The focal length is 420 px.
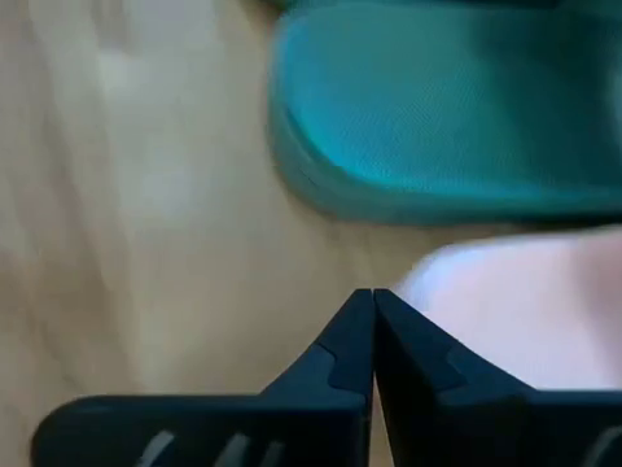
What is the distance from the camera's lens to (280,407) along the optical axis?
0.034 metres

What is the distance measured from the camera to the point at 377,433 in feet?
0.390

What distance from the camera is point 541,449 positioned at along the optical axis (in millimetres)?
35

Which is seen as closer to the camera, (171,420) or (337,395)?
(171,420)

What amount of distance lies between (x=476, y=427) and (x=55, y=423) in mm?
42

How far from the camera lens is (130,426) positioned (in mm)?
36

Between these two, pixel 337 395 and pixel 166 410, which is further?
pixel 337 395

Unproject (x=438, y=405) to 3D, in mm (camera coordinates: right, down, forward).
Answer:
(18, 24, 56)

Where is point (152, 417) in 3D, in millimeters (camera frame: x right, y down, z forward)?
(-13, 15, 35)

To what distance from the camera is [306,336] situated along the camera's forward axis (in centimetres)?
12.9

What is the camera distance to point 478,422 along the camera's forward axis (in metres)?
0.045

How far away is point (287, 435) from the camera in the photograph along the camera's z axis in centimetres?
3.5

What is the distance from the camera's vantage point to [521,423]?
0.036 metres
